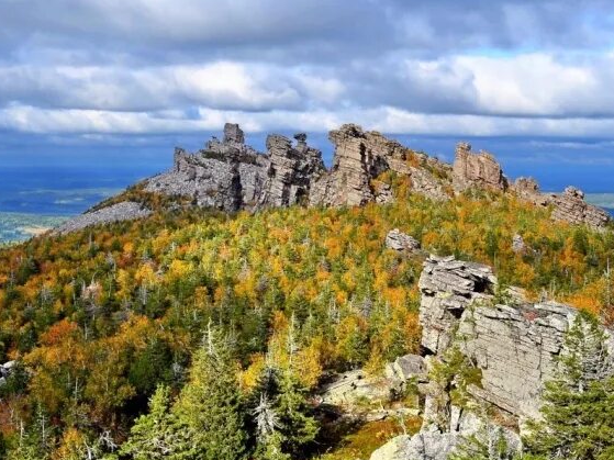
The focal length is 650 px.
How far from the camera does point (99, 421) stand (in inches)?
3080

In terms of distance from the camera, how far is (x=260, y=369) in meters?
65.9

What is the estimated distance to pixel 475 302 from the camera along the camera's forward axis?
203 feet

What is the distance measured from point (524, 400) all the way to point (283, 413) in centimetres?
1940

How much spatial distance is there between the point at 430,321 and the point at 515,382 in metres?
16.1

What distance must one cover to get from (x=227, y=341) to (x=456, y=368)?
2951cm

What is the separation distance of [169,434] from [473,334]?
3114 centimetres

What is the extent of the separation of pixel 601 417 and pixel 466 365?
66.8 ft

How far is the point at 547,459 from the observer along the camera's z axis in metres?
38.1

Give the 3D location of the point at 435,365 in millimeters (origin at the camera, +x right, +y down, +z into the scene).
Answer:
(12201, 12855, 62350)

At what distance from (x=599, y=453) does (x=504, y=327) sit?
55.5ft

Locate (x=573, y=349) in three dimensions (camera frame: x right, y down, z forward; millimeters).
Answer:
(17833, 8022, 43858)

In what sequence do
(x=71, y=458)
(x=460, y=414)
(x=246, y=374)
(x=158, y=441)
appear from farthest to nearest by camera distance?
(x=246, y=374), (x=460, y=414), (x=71, y=458), (x=158, y=441)

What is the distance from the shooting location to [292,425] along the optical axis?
55.8 m

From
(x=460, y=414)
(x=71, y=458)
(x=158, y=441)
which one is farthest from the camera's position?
(x=460, y=414)

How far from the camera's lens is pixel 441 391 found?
6061 cm

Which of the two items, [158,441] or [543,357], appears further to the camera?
[543,357]

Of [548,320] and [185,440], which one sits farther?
[548,320]

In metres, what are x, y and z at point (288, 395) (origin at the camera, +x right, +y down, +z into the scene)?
(-1.56, 13.93, 55.13)

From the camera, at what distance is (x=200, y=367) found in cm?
6288

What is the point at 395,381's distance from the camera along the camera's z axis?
7093 centimetres

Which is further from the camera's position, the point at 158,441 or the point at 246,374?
the point at 246,374

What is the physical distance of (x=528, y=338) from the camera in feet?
169
